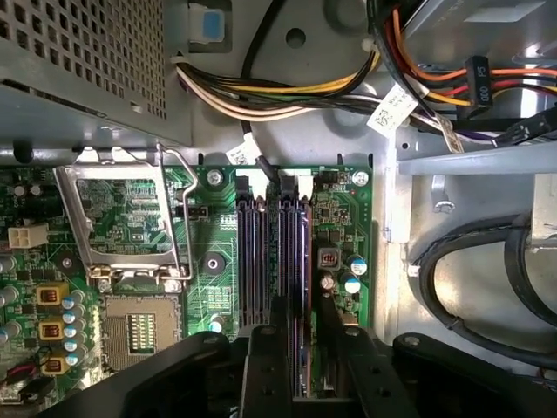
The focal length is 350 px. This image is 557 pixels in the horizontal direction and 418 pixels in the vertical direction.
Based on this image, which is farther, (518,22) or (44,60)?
(518,22)

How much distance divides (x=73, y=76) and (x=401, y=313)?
0.611 ft

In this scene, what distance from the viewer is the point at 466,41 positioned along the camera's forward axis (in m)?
0.131

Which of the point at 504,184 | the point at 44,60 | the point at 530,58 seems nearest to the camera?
the point at 44,60

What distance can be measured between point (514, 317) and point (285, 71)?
18.8cm

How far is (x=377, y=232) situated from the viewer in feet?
0.597

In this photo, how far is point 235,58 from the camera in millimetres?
173

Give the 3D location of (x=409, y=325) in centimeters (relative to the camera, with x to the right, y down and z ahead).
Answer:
(7.4, 6.6, 19.4)

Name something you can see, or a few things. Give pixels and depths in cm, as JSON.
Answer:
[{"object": "ram", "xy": [303, 261], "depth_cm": 16.1}, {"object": "motherboard", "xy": [218, 236], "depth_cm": 17.2}, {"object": "open processor socket", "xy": [138, 326], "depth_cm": 17.6}, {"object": "white latch clips", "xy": [303, 184], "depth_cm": 15.5}]

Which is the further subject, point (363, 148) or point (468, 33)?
point (363, 148)

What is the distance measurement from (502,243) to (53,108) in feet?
0.700

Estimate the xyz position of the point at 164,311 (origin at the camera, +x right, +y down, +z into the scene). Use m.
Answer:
(-0.058, 0.052, 0.174)

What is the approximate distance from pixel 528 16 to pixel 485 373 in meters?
0.112

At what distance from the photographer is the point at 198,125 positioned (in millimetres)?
176

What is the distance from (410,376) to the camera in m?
0.104

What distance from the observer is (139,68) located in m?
0.112

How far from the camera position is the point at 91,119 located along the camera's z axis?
86 millimetres

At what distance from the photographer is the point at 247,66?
17.1 centimetres
